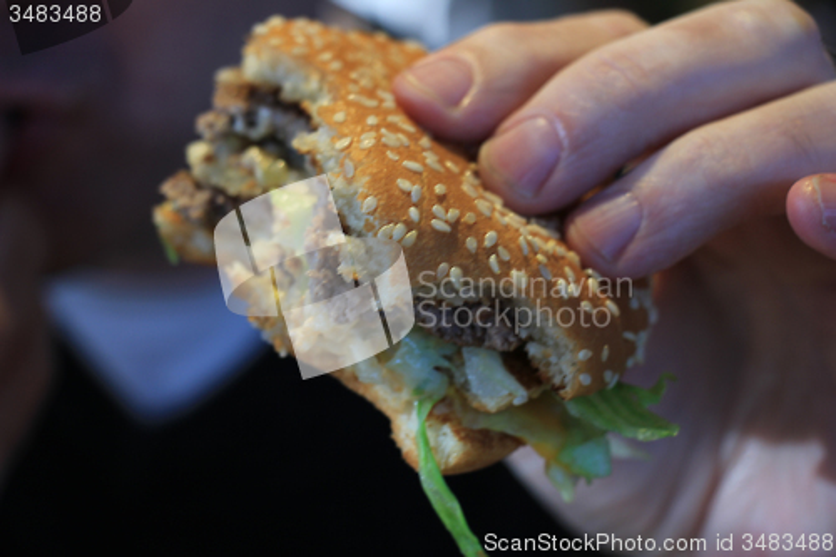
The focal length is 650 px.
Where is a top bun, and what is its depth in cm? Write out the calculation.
Pixel: (440, 204)
Opposite edges: (253, 30), (621, 372)
Apparent size = √((621 - 253)² + (372 - 30)²) = 502 px
Real size ≈ 8.9 cm
Distance from the camera = focal length · real size / apparent size = 650 · 8.9 / 502 = 11.5 cm
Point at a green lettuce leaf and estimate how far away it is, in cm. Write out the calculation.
Pixel: (626, 410)
Opposite edges: (565, 403), (677, 425)
Apparent size = √((677 - 565)² + (425 - 403)²) = 114 px
Real size ≈ 2.3 cm
Distance from the camera = focal length · real size / apparent size = 650 · 2.3 / 114 = 13.1 cm
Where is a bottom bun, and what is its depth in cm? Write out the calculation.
Pixel: (438, 429)
Opposite edges: (331, 373), (497, 460)
Apparent size = √((497 - 331)² + (460 - 373)²) = 187 px
Real size ≈ 3.6 cm
Distance from the camera = focal length · real size / apparent size = 650 · 3.6 / 187 = 12.5 cm
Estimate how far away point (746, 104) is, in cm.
13.0
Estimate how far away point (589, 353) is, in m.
0.115
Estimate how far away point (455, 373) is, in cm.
12.5
